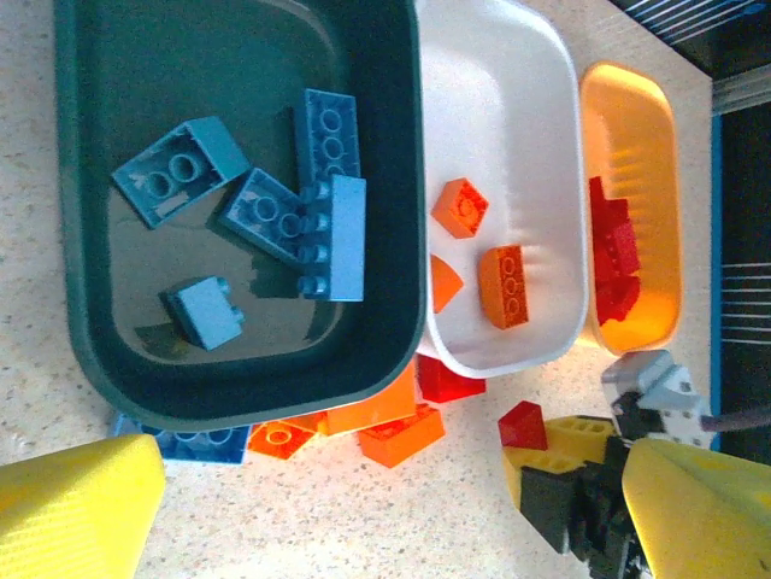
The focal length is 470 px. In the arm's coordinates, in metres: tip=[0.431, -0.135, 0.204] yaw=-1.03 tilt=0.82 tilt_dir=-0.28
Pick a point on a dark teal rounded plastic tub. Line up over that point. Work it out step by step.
Dark teal rounded plastic tub: at (242, 386)
Spot straight below the gripper: (175, 370)
Error right in the picture ~ 0.028 m
Error up in the picture ~ -0.008 m
Picture right, in the arm's axes = (cos(yaw), sin(yaw)) = (cos(-1.03), sin(-1.03)) = (0.515, -0.857)
Picture up, in the arm's axes = (-sin(yaw), cos(yaw)) = (0.857, 0.515)
Move = error right * picture right + error up * picture up = 0.028 * (0.515, -0.857) + (-0.008) * (0.857, 0.515) = (0.008, -0.028) m
Target = tip + move = (0.431, -0.135) + (0.008, -0.028) = (0.439, -0.163) m
Distance to move = sqrt(0.008**2 + (-0.028)**2) = 0.029 m
Lined up before moving (within 0.02 m)? 0.029 >= 0.02, so no
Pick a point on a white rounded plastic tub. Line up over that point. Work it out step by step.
White rounded plastic tub: at (506, 109)
Spot straight below the gripper: (175, 370)
Error right in the picture ~ 0.249 m
Error up in the picture ~ 0.198 m
Picture right, in the arm's axes = (cos(yaw), sin(yaw)) = (cos(-1.03), sin(-1.03)) = (0.515, -0.857)
Picture up, in the arm's axes = (-sin(yaw), cos(yaw)) = (0.857, 0.515)
Move = error right * picture right + error up * picture up = 0.249 * (0.515, -0.857) + 0.198 * (0.857, 0.515) = (0.298, -0.111) m
Target = tip + move = (0.431, -0.135) + (0.298, -0.111) = (0.729, -0.246) m
Distance to move = sqrt(0.298**2 + (-0.111)**2) = 0.318 m
Lined up before moving (within 0.02 m)? 0.318 >= 0.02, so no
